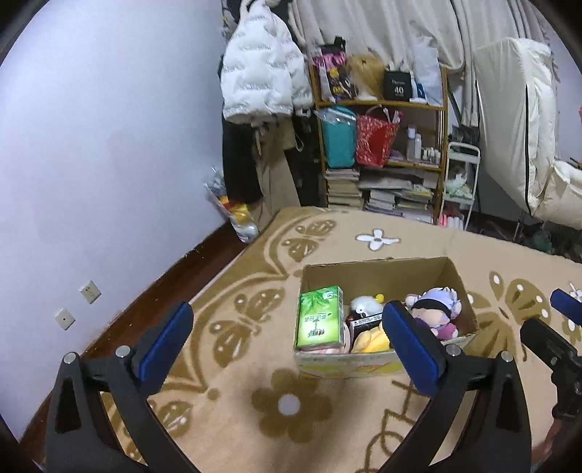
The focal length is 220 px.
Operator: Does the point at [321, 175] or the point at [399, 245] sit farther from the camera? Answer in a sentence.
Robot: Of the point at [321, 175] and the point at [399, 245], the one farther from the camera is the point at [321, 175].
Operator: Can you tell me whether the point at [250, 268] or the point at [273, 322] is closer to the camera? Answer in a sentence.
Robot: Of the point at [250, 268] and the point at [273, 322], the shallower in depth is the point at [273, 322].
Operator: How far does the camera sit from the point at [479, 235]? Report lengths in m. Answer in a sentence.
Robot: Judging by eye, the point at [479, 235] is 0.480 metres from the camera.
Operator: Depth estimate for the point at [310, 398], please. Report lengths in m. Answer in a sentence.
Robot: The range from the camera to the point at [310, 398] is 0.259 metres.
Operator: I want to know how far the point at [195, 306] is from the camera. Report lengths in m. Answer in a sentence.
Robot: Seen from the camera, the point at [195, 306] lies at a depth of 0.446 metres.
